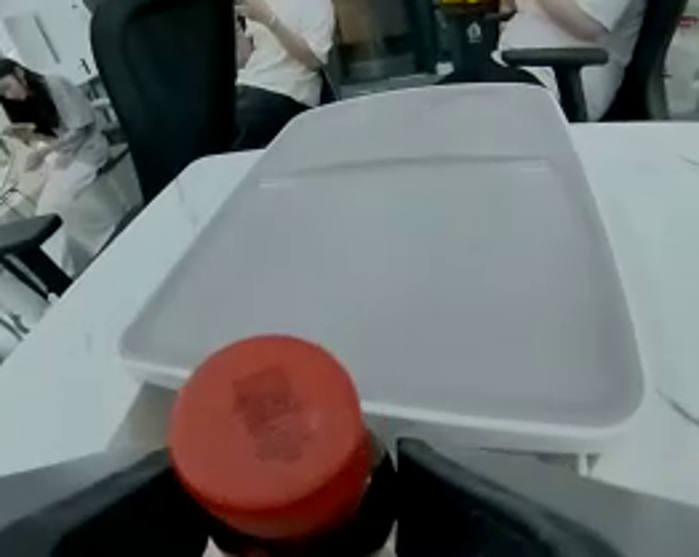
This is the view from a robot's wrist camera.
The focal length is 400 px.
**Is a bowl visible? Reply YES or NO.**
NO

**At which pixel can you see the box, and how far away, in millimeters?**
398,251, 164mm

